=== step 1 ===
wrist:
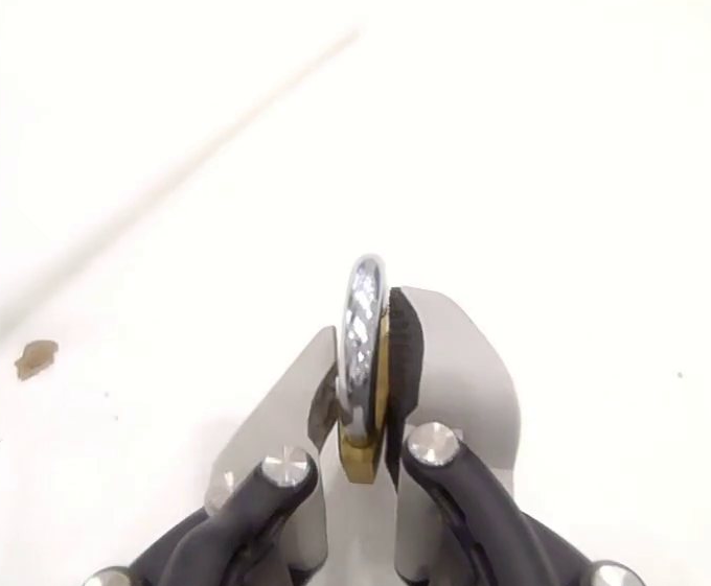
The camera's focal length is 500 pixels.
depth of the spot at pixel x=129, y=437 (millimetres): 152
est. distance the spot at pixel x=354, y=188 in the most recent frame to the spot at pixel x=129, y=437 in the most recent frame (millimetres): 119
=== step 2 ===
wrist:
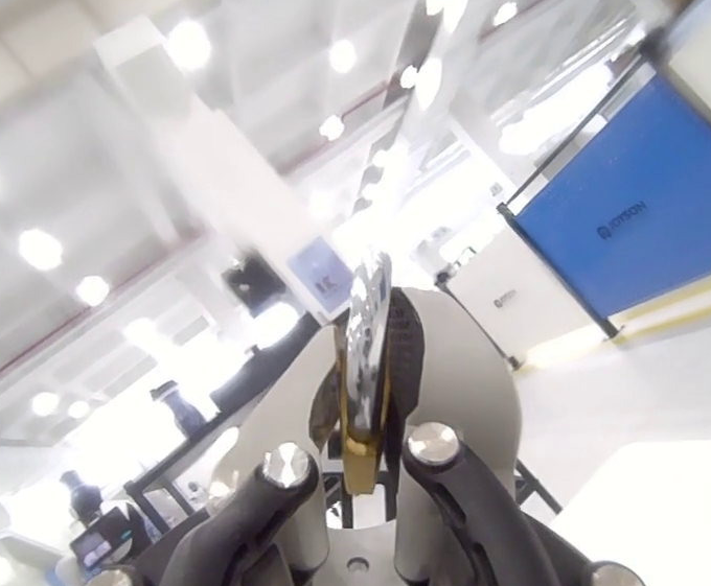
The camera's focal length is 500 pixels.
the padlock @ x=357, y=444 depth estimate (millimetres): 133
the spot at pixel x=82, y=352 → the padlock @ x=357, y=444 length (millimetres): 6438
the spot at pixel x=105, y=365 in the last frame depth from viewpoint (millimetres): 6188
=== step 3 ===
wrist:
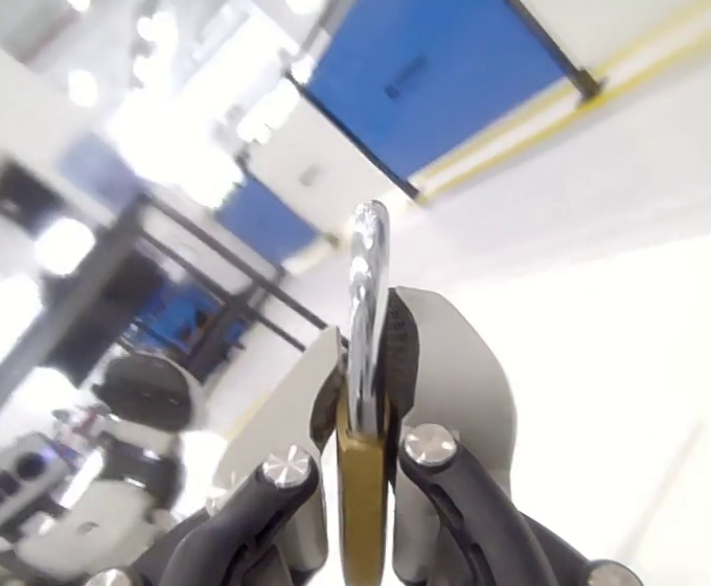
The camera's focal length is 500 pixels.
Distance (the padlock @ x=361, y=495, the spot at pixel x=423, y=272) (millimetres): 2615
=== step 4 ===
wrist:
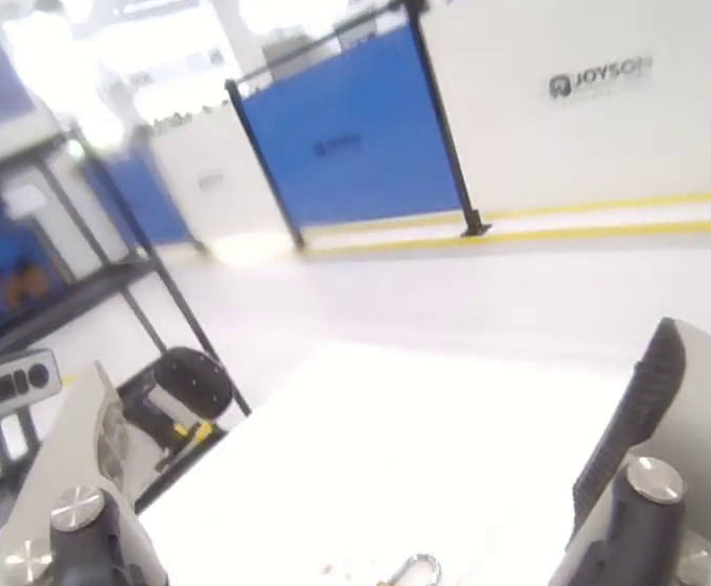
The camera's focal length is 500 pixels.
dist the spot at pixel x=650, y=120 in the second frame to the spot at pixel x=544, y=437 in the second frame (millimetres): 1715
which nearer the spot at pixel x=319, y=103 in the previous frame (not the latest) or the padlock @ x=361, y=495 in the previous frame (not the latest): padlock @ x=361, y=495 in the previous frame (not the latest)
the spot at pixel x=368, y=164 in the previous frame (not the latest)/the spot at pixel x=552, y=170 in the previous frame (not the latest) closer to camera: spot at pixel x=552, y=170 in the previous frame (not the latest)
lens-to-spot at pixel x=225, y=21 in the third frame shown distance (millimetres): 5512
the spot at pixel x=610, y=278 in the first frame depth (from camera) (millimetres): 181
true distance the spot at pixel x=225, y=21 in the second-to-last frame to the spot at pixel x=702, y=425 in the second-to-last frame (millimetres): 6213
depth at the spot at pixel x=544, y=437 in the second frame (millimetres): 2796
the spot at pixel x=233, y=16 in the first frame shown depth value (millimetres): 251
